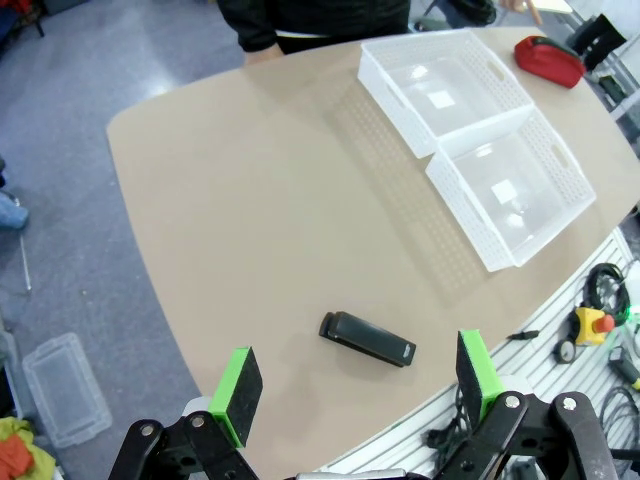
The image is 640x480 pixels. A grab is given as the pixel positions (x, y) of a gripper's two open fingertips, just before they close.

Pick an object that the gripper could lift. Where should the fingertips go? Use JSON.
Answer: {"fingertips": [[362, 361], [376, 322]]}

